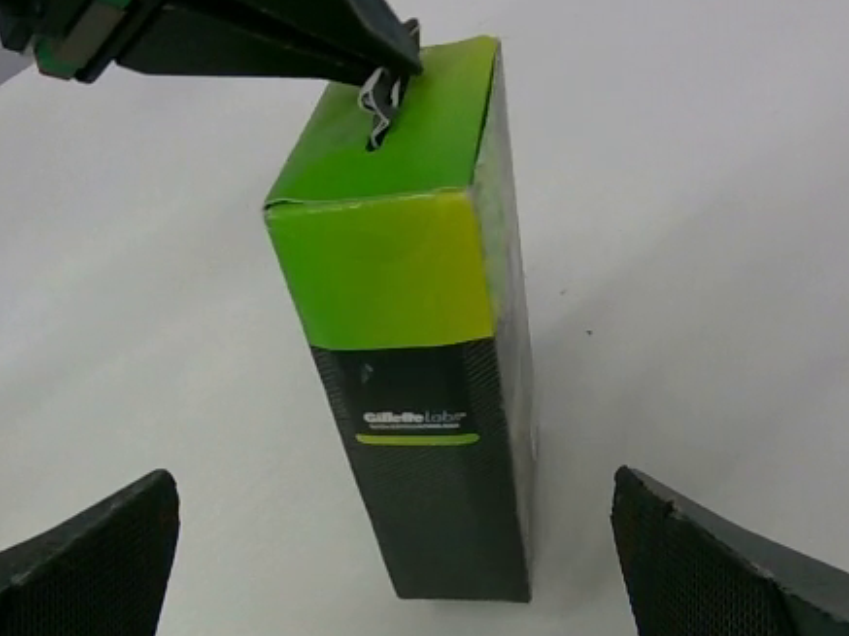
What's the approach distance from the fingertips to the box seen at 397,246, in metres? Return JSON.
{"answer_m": 0.066}

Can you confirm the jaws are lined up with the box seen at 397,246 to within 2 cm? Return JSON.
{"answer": true}

